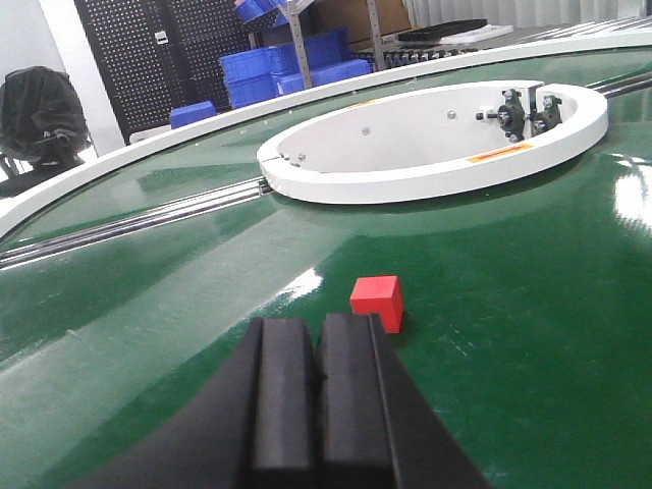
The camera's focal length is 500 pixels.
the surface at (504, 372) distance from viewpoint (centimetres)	34.1
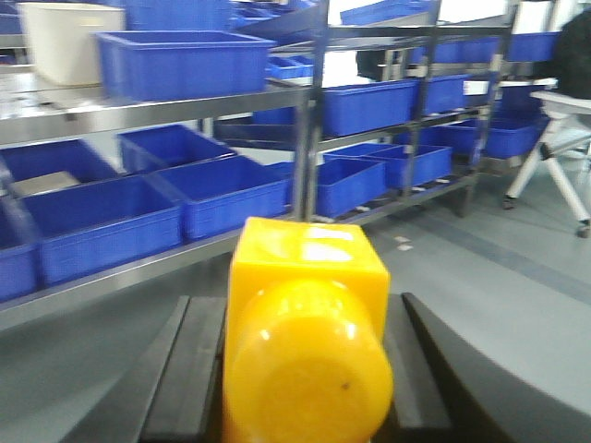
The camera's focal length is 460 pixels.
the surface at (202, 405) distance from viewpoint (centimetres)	7.8
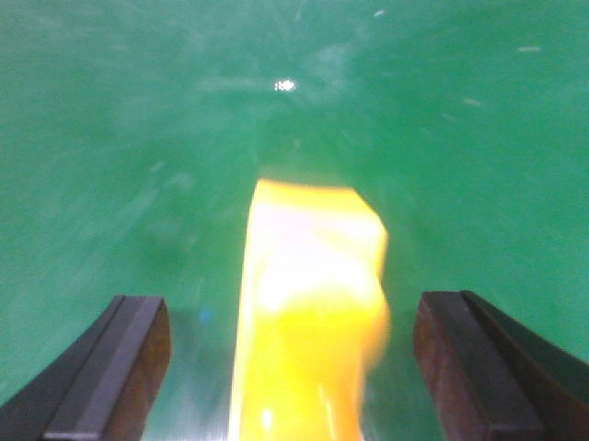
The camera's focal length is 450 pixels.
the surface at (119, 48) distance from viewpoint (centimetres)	13.1
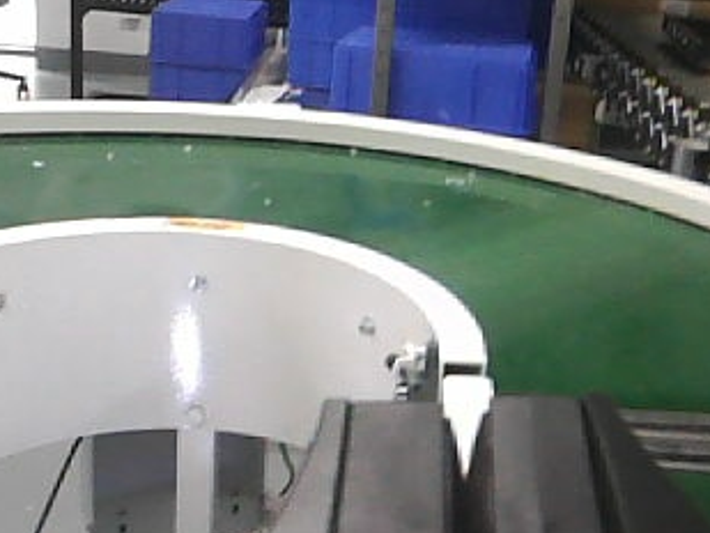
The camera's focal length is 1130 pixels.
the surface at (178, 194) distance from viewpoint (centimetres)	145.7
